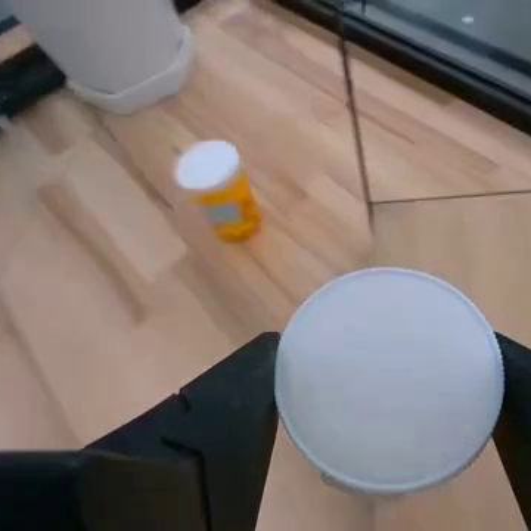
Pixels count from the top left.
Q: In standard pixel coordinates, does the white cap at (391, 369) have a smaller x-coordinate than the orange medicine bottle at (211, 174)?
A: No
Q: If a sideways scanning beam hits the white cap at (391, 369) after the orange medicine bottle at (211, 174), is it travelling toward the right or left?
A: Right
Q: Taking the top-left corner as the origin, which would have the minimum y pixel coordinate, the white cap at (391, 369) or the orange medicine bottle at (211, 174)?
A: The orange medicine bottle
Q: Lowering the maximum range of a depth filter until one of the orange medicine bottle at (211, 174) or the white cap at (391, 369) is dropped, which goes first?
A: The orange medicine bottle
